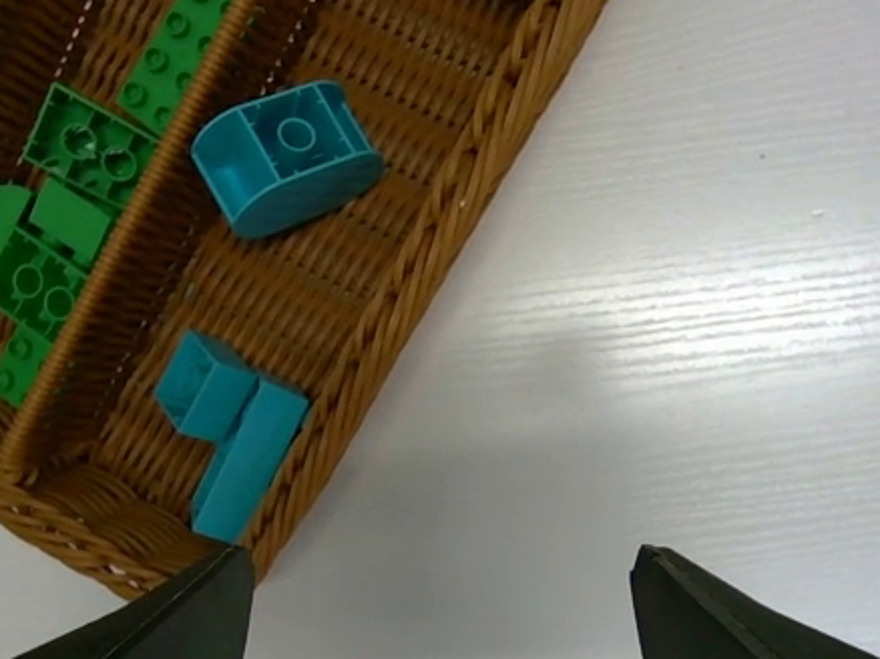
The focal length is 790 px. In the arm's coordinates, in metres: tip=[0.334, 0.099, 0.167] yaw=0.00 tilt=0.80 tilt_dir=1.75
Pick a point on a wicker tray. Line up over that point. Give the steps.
Wicker tray: pixel (451, 49)
Going straight down, the gripper lands at: (521, 469)
Gap right in the image ≈ -0.027 m
Gap up in the image ≈ 0.165 m
Image right, in the arm's axes = (cos(yaw), sin(yaw)) = (cos(0.00), sin(0.00)) = (1.000, 0.000)
Image up, in the arm's axes = (-sin(yaw), cos(yaw)) = (0.000, 1.000)
Move = gap right × image right + gap up × image up = -0.027 × (1.000, 0.000) + 0.165 × (0.000, 1.000) = (-0.027, 0.165) m
Goal = tip + move = (0.334, 0.099) + (-0.027, 0.165) = (0.307, 0.264) m
Distance to move = √((-0.027)² + 0.165²) = 0.167 m
Lined up before moving (within 0.02 m)? 0.167 ≥ 0.02, so no
